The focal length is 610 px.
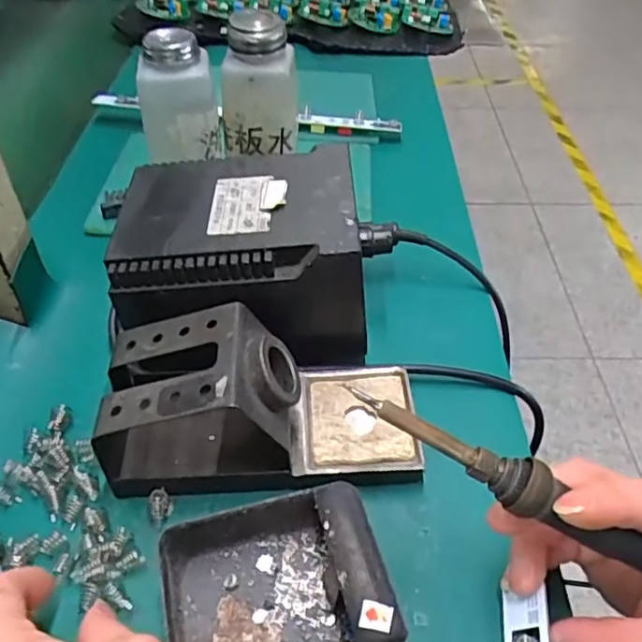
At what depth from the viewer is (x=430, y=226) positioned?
23.46 inches

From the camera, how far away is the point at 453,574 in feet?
0.952

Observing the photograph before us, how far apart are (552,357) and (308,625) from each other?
121.2 cm

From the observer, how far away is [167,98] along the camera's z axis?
424 mm

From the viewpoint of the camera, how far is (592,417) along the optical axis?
125.0cm

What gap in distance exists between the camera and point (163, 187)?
37.0 centimetres

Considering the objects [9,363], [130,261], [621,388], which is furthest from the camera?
[621,388]

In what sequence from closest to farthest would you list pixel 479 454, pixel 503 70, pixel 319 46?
pixel 479 454
pixel 319 46
pixel 503 70

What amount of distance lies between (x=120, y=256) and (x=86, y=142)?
0.294 meters

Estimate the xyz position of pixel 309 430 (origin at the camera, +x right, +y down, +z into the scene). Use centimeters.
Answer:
(-0.6, 5.9, 33.2)

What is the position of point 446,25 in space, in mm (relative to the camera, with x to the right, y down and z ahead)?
(150, -352, 730)

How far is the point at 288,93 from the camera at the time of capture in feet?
1.431

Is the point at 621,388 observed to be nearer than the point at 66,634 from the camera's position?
No

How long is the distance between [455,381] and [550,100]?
2.142 metres

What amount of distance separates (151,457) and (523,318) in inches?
48.99

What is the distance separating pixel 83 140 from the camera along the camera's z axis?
0.569 metres

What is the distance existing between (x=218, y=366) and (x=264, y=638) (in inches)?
4.78

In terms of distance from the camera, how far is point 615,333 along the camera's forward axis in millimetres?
1427

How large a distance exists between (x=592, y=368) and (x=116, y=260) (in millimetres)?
1231

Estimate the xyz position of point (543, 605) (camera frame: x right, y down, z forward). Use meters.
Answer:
(0.093, 0.120, 0.257)

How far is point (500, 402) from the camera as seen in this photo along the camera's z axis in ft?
1.203

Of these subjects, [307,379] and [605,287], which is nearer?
[307,379]

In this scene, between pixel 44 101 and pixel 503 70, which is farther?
pixel 503 70
